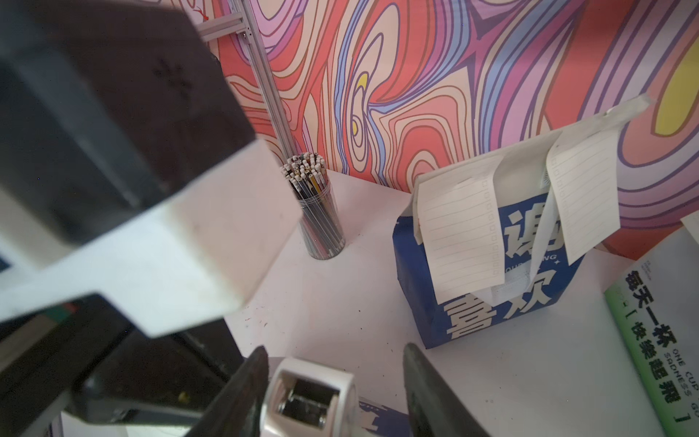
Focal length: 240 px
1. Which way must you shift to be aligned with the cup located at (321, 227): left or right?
left
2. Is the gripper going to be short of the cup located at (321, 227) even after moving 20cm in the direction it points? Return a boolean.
true
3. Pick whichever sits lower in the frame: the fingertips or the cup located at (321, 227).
the fingertips
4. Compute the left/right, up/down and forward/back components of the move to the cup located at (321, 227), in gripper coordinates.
left: 3.4cm, down: 12.7cm, forward: 33.3cm
